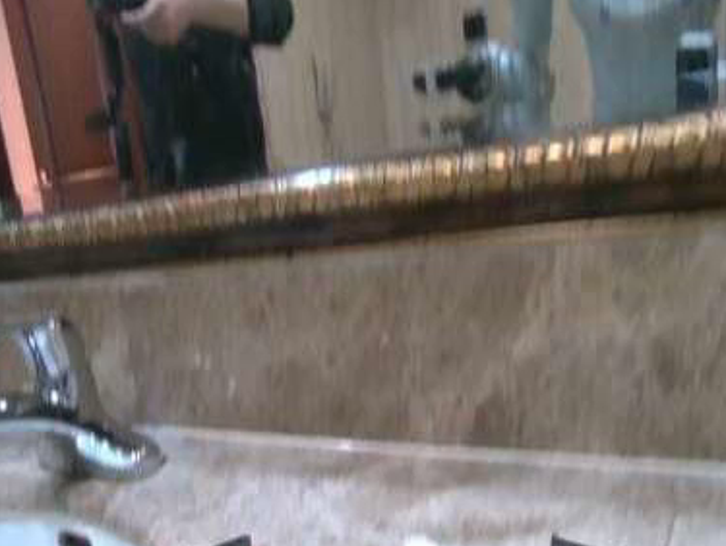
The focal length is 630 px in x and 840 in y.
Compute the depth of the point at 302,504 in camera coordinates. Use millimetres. 476
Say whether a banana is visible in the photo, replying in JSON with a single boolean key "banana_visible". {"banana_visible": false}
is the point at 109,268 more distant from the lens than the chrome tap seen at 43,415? yes
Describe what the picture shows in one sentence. A blurry view of a brownish stone sink counter with a chrome tap at the left, below a gold-framed mirror that reflects a person in dark clothing.
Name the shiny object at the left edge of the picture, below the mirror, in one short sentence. It is a chrome tap.
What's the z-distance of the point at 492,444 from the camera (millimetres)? 488
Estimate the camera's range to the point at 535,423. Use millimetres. 470
